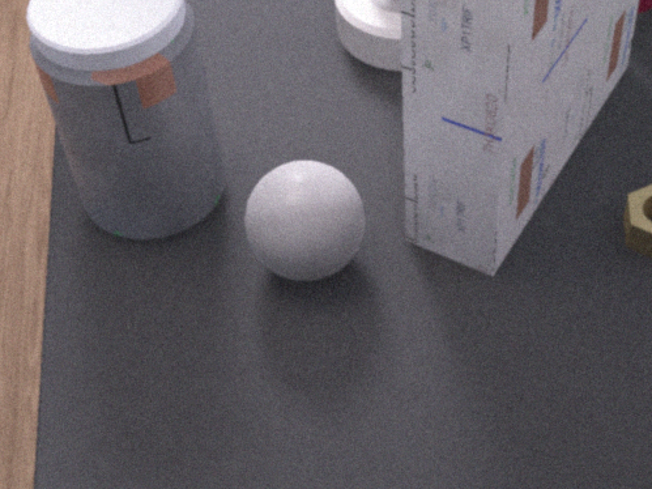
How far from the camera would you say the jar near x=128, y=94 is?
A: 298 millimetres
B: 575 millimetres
B
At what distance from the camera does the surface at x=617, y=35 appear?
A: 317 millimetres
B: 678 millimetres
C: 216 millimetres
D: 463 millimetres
B
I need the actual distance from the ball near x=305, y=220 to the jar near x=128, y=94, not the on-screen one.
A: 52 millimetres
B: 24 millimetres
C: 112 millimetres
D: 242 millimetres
C
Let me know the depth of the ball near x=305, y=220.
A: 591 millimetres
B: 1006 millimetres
A
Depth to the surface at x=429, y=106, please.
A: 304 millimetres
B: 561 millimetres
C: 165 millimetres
B
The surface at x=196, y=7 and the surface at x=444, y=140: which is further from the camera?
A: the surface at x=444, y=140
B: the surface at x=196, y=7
B
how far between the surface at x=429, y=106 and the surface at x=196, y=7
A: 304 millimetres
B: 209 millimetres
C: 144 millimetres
A
